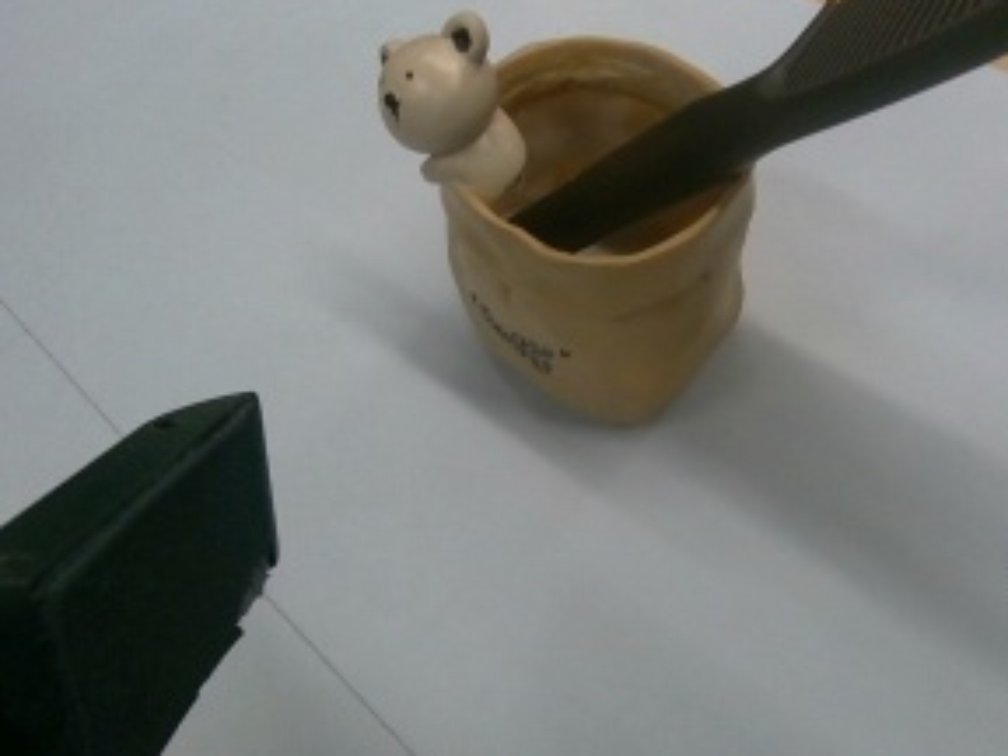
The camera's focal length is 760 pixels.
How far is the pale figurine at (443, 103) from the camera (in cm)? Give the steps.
Real span ≈ 3.2 cm
Edges: (422, 36), (470, 186)
Apparent span = √((470 − 422)² + (186 − 36)²) = 157 px
Distance from the camera = focal length × real span / apparent span = 760 × 3.2 / 157 = 15.5 cm
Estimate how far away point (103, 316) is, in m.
0.272
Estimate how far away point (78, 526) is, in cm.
6.3
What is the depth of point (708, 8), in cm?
31.5
